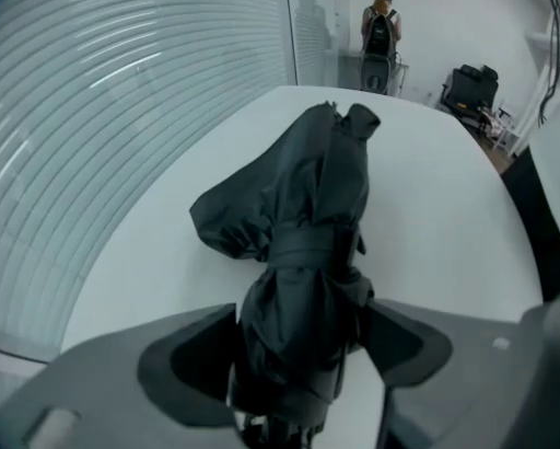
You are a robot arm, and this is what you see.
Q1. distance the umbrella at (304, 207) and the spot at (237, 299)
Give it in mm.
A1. ~126 mm

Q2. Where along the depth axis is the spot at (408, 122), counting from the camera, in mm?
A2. ~323 mm

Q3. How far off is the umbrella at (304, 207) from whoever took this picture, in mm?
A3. ~101 mm

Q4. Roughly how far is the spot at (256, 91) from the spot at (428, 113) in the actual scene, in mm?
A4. ~599 mm

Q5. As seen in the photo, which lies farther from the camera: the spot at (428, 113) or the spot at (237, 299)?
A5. the spot at (428, 113)

